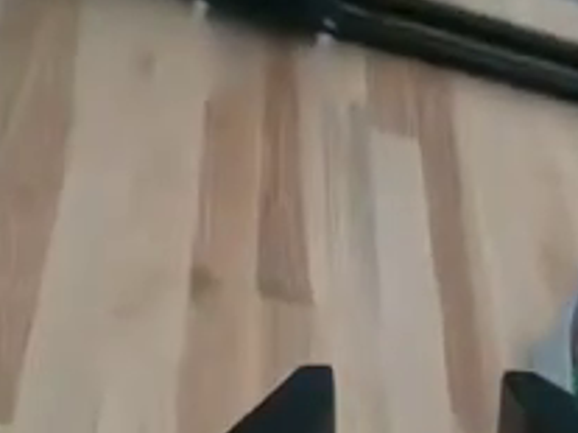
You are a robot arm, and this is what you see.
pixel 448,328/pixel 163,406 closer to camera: Pixel 163,406.
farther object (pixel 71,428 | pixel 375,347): Pixel 375,347.
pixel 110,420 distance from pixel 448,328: 24 cm.
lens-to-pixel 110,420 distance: 50 cm.
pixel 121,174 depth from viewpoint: 63 cm.
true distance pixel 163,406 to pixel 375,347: 15 cm.
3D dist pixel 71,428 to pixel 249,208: 21 cm.
